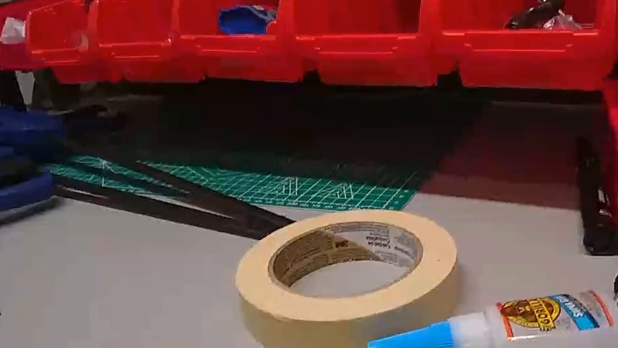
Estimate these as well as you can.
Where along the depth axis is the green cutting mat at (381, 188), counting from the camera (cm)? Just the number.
45.8
